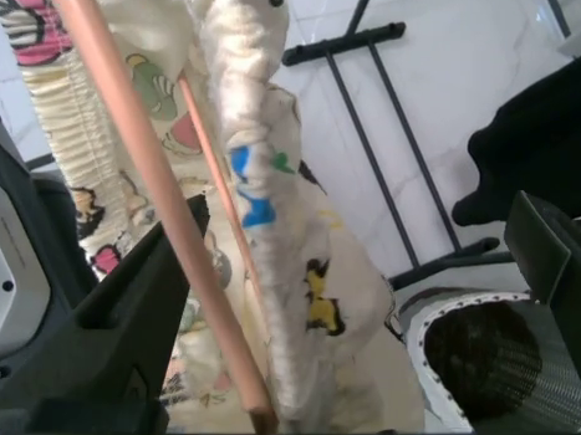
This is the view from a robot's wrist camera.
Query: Say whether point <329, 177> is located less than 70 cm from the camera that shot this.
Result: nope
Query: Now find how far point <329, 177> is from point <536, 388>. Report lengths in cm.
Result: 76.5
Query: Which one is more distant from the lens: point <444, 244> or point <545, 354>?
Result: point <444, 244>
Query: Which sits closer to the camera, point <536, 388> or point <439, 40>, in this frame?
Result: point <536, 388>
Query: distance from camera to point <372, 51>? Report lengths in cm.
Result: 121.3
Query: What's the spatial distance between point <545, 354> and point <439, 40>? Report lengths in cm.
Result: 98.4
